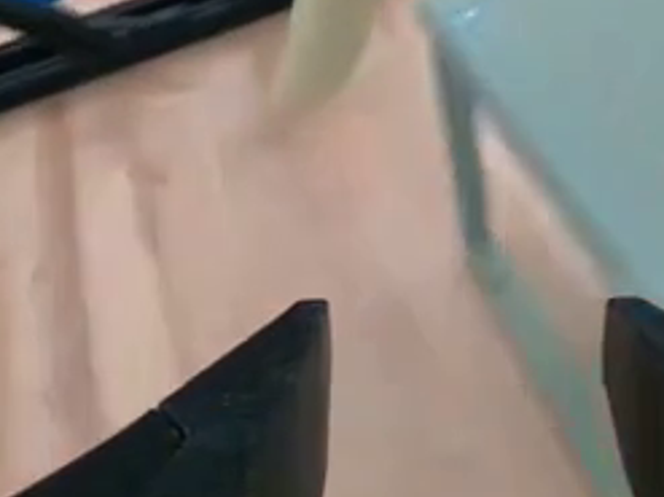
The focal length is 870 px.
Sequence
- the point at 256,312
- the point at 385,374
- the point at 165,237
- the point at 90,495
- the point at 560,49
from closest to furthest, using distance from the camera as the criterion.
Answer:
the point at 90,495
the point at 560,49
the point at 385,374
the point at 256,312
the point at 165,237

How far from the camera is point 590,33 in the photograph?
0.981ft

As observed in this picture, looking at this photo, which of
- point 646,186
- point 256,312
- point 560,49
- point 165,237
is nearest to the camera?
point 646,186

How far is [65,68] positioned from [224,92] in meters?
0.136

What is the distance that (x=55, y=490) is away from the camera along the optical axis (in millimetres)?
63

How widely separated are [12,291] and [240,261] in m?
0.139

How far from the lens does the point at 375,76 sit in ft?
1.913

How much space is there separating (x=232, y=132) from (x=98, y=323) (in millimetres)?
161

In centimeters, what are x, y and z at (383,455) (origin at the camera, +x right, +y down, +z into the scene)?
(2.3, 8.9, 38.2)

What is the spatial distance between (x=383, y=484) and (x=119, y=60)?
0.422 meters

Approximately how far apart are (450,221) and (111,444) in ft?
1.342

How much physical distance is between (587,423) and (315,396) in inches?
11.84

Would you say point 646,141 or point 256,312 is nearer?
point 646,141

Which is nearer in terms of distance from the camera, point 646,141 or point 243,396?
point 243,396

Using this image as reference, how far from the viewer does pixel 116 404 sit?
0.439 metres

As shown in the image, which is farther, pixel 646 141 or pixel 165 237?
pixel 165 237

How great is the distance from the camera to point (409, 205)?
1.595ft

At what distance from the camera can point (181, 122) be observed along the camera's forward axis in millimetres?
599

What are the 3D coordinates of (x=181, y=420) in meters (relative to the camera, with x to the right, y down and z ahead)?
(-0.012, 0.014, 0.074)

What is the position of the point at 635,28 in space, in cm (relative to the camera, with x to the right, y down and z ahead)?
(10.6, -7.7, 29.4)

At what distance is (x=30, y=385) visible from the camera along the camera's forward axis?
0.462 metres

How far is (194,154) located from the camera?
1.859 ft

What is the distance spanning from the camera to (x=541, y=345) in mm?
400
